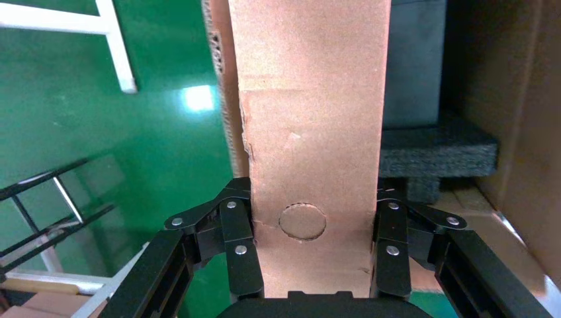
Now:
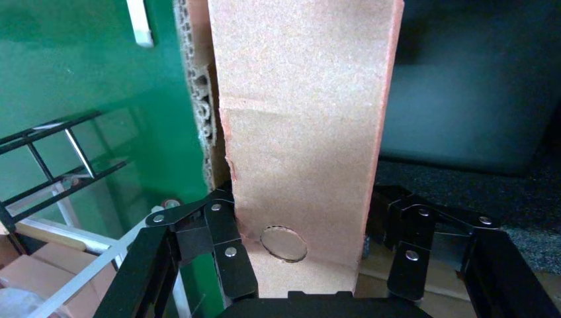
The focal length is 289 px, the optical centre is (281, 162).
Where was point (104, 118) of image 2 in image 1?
[91, 164]
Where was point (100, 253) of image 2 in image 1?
[93, 293]
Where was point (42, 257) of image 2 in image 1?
[33, 306]
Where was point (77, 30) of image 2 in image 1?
[64, 86]
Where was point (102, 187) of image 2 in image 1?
[88, 235]
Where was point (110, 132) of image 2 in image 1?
[97, 176]
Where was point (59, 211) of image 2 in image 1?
[43, 264]
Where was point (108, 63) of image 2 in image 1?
[94, 112]
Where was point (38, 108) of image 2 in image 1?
[22, 164]
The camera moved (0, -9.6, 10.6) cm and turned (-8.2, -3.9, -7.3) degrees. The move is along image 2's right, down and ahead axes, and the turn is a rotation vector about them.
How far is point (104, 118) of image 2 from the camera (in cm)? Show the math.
In image 1: (91, 164)
Lens distortion: small
Corrected for the turn = (91, 164) rotated by (8.2, 3.9, 7.3) degrees = (119, 101)
Parallax in y = 101 - 118 = -17 px
Pixels from centre = 101 - 162 = -61 px
Depth = (focal length * move down - pixels from centre * move ahead) / parallax = (289 * (-9.6) - (-61) * 10.6) / (-17) = (-2774.4 - (-646.6)) / (-17) = -2127.8 / (-17) = 125.2 cm
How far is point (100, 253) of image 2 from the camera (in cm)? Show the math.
In image 1: (93, 293)
Lens distortion: small
Corrected for the turn = (93, 293) rotated by (8.2, 3.9, 7.3) degrees = (116, 221)
Parallax in y = 221 - 253 = -32 px
Pixels from centre = 221 - 162 = 59 px
Depth = (focal length * move down - pixels from centre * move ahead) / parallax = (289 * (-9.6) - 59 * 10.6) / (-32) = (-2774.4 - 625.4) / (-32) = -3399.8 / (-32) = 106.2 cm
